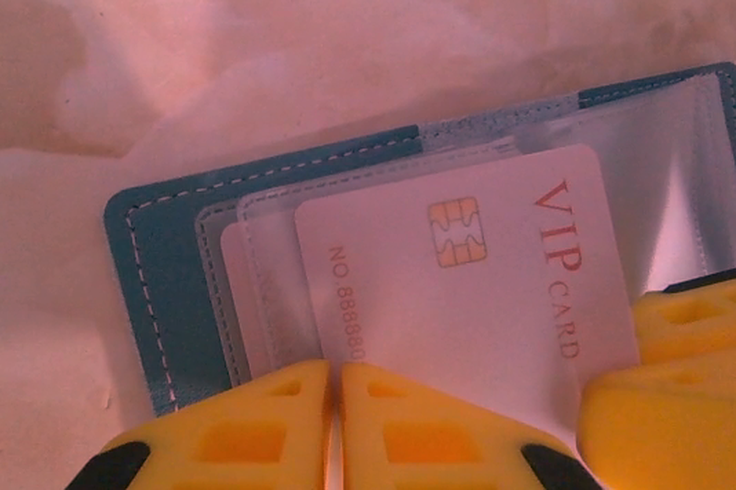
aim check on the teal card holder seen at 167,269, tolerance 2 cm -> no
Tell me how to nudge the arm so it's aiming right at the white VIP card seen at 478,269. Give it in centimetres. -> 2.6 cm right / 1.7 cm up
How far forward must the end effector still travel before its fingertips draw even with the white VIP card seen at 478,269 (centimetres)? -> 1.2 cm
